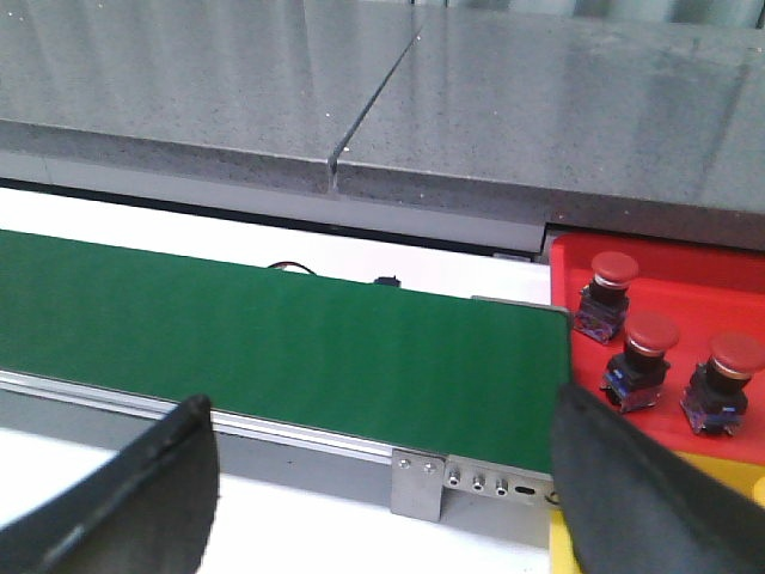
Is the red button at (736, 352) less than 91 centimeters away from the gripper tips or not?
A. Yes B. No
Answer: A
